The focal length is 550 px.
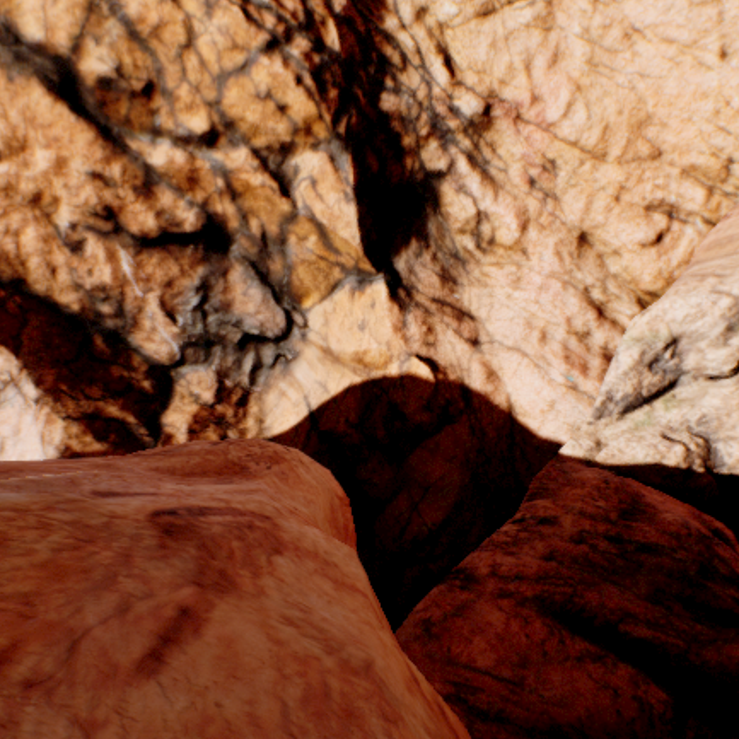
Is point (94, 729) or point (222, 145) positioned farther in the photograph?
point (222, 145)

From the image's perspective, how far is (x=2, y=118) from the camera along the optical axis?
48.5 ft

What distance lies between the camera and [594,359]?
14319 millimetres

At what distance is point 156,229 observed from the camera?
16.1 metres

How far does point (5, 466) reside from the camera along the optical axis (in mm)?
4594

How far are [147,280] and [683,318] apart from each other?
46.6ft

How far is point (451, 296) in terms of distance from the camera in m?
16.1

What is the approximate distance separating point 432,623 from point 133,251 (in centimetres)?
1293

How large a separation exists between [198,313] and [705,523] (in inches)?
571

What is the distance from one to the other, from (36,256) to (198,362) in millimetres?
4837

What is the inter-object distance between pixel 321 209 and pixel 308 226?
1.93ft

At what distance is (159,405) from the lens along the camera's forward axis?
54.1 feet

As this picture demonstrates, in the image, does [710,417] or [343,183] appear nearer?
[710,417]

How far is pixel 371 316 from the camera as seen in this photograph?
15.5 meters

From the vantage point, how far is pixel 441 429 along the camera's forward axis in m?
13.9

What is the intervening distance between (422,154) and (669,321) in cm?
808

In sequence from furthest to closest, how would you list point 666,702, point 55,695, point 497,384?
point 497,384 → point 666,702 → point 55,695

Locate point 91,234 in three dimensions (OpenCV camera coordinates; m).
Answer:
(-7.36, -3.46, 16.06)

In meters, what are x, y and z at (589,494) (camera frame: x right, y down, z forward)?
(4.17, 2.36, 9.75)

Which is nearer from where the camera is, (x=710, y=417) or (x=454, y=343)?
(x=710, y=417)

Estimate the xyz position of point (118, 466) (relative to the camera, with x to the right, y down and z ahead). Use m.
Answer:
(-2.51, 1.02, 5.71)

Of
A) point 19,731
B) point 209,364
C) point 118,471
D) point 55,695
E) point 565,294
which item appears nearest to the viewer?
point 19,731

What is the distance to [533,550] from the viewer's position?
9297 millimetres
